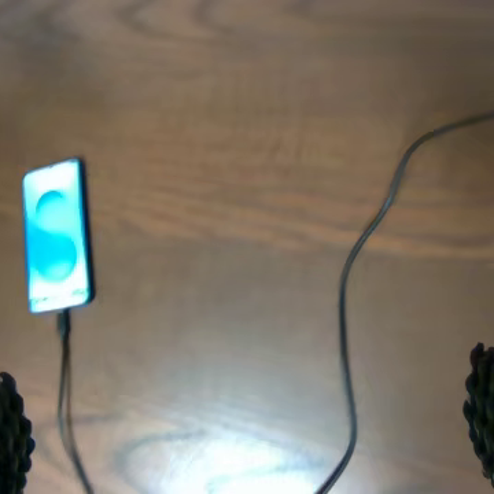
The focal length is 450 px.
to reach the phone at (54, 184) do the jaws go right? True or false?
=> False.
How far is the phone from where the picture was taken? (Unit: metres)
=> 0.484 m.
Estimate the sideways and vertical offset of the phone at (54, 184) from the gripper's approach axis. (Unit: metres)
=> Left: 0.196 m / down: 0.070 m.
